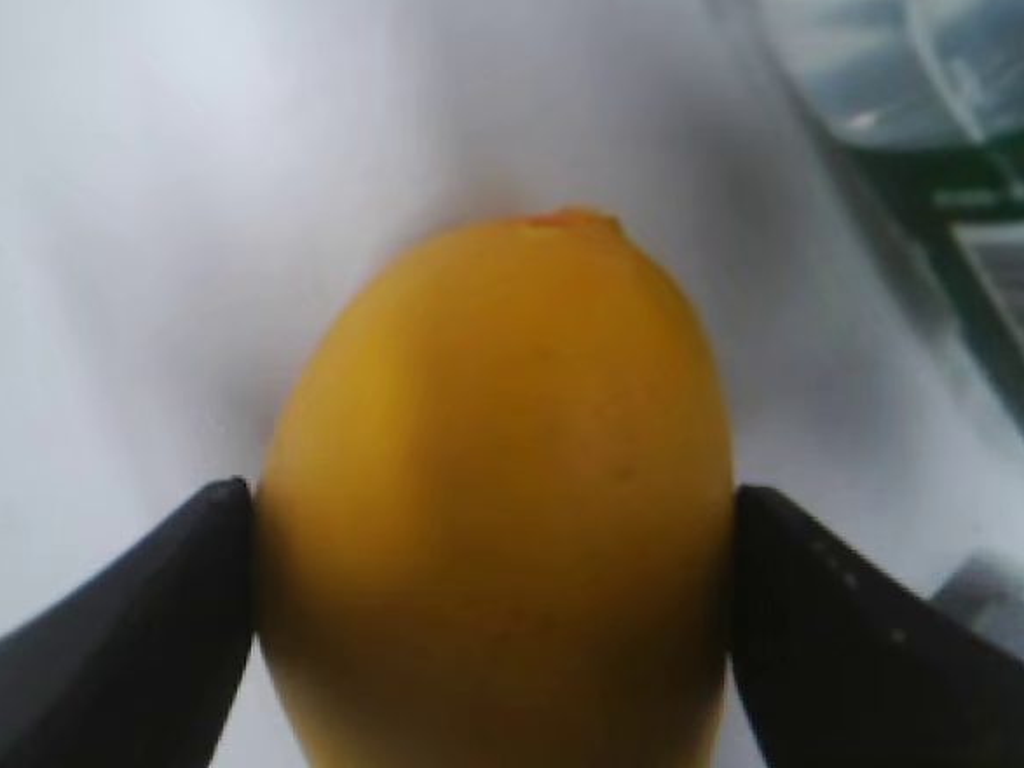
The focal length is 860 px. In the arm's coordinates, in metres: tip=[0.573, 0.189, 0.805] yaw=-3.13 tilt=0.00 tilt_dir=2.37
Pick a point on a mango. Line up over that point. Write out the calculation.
Mango: pixel (496, 508)
Spot straight below the gripper: (488, 571)
Gap right in the image ≈ 0.000 m
Gap up in the image ≈ 0.023 m
Image right, in the arm's axes = (cos(yaw), sin(yaw)) = (cos(-3.13), sin(-3.13)) = (-1.000, -0.012)
Image up, in the arm's axes = (-sin(yaw), cos(yaw)) = (0.012, -1.000)
Move = gap right × image right + gap up × image up = 0.000 × (-1.000, -0.012) + 0.023 × (0.012, -1.000) = (0.000, -0.023) m
Target = tip + move = (0.573, 0.189) + (0.000, -0.023) = (0.573, 0.166) m
Distance to move = √(0.000² + (-0.023)²) = 0.023 m
Lined up to begin with (within 0.02 m)? 0.023 ≥ 0.02, so no
